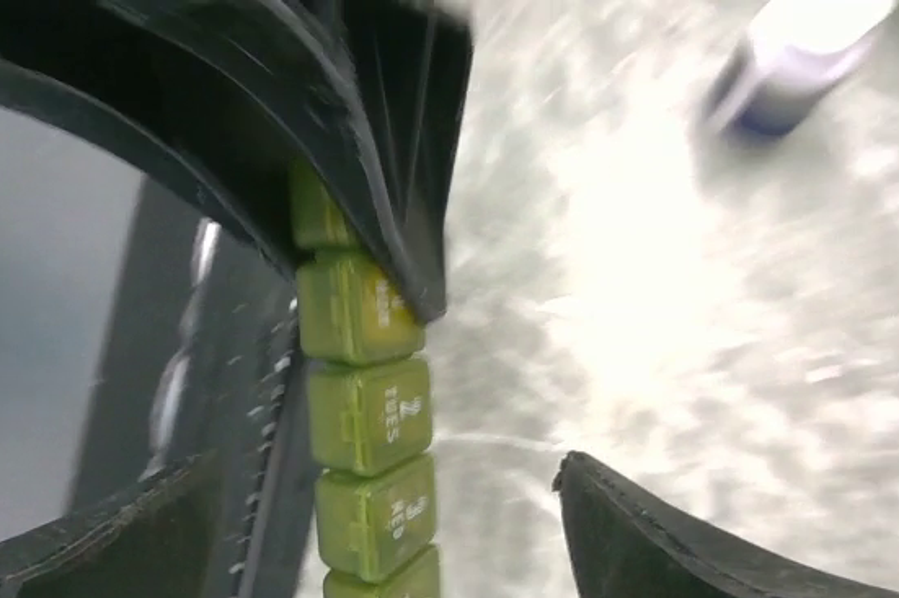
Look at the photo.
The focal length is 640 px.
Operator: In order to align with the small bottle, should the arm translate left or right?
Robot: Right
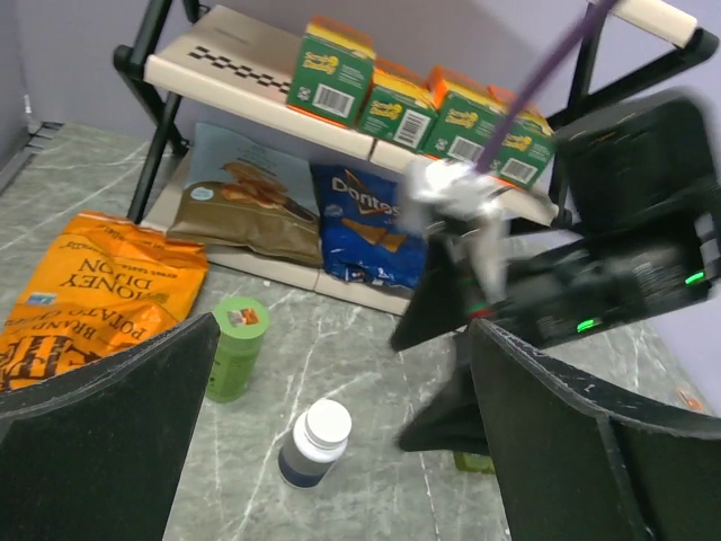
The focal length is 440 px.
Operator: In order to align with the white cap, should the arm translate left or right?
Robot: Left
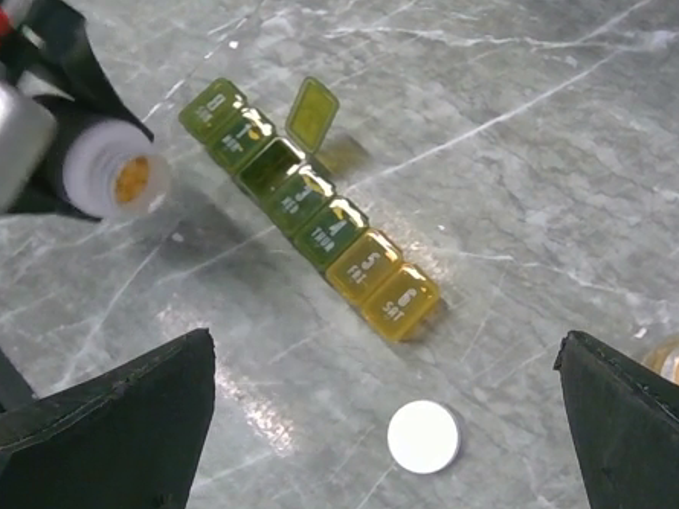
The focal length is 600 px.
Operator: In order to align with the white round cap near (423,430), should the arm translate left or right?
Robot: Right
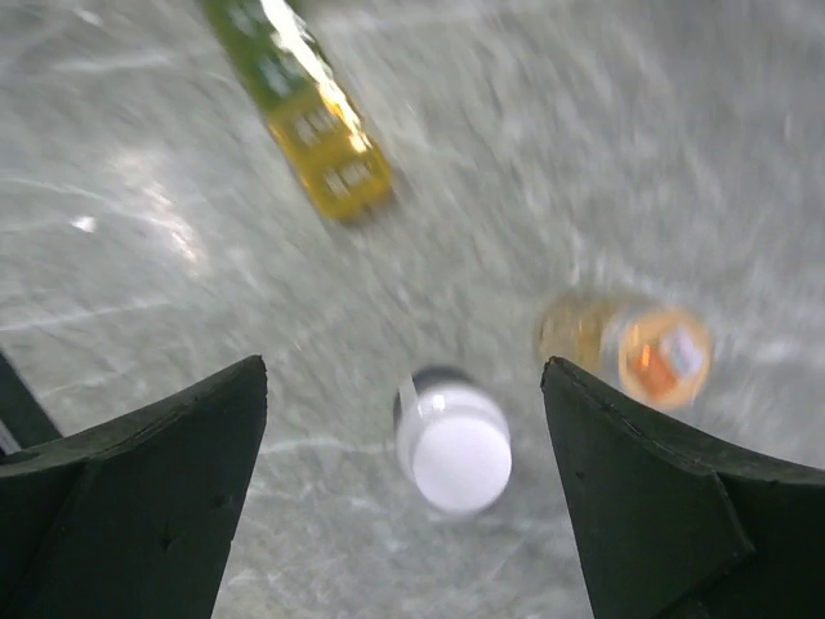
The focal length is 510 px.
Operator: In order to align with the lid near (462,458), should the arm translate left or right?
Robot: Right
